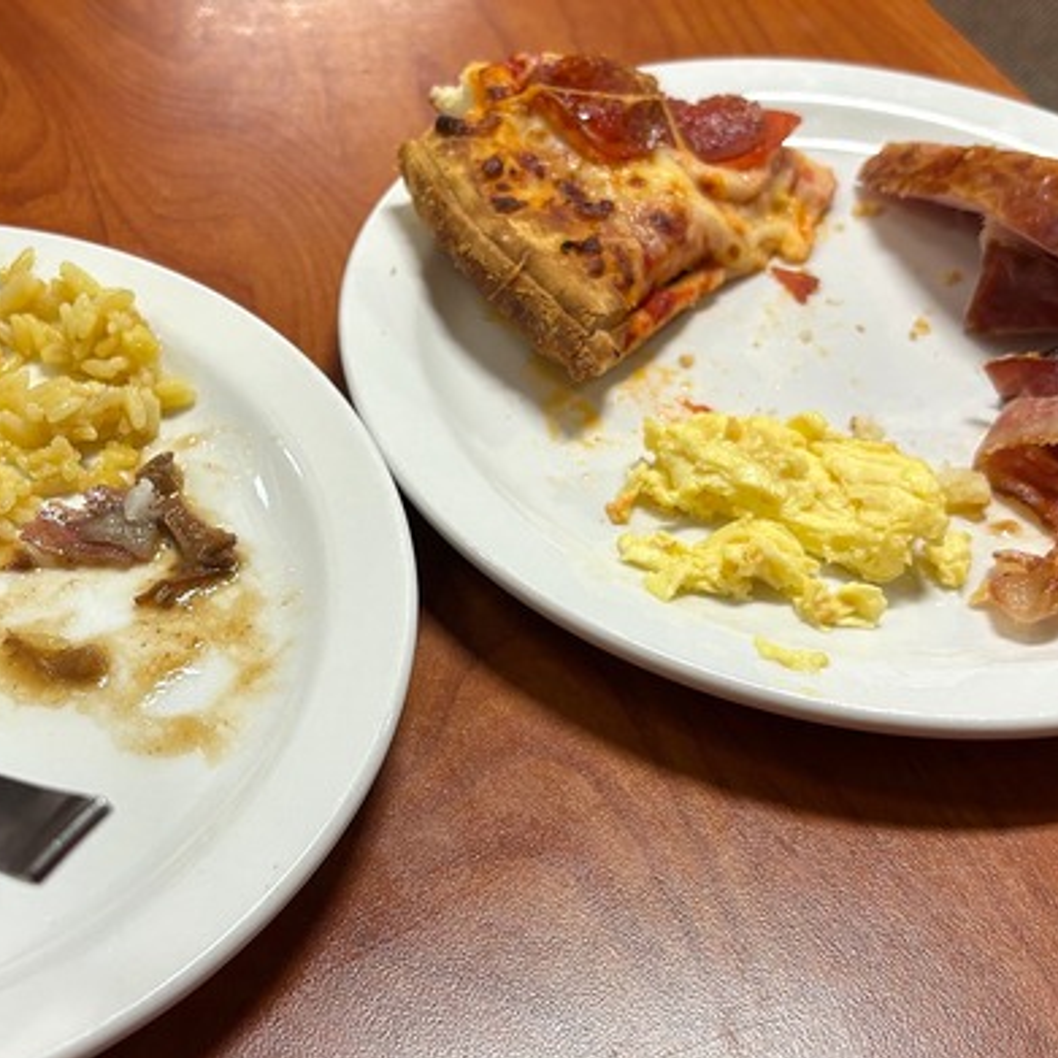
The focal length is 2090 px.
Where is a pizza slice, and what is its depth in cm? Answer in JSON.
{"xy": [607, 196], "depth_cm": 51.1}
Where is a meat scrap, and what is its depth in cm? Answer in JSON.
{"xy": [1051, 236], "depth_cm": 49.8}
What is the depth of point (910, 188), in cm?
53.0
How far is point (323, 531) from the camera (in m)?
0.407
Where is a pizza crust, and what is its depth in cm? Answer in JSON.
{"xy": [518, 269], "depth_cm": 48.8}
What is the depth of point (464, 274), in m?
0.498
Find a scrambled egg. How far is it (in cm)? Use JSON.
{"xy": [794, 512], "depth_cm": 44.6}
